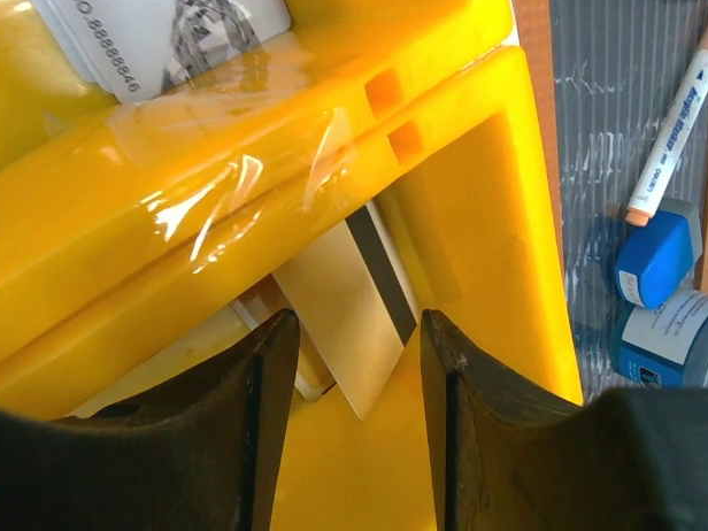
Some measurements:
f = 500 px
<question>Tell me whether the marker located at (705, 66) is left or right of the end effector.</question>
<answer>right</answer>
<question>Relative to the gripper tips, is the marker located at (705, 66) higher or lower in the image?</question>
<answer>higher</answer>
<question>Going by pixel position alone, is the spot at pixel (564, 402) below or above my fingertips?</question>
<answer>below</answer>
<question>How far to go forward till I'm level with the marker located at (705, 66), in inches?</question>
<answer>5.8</answer>
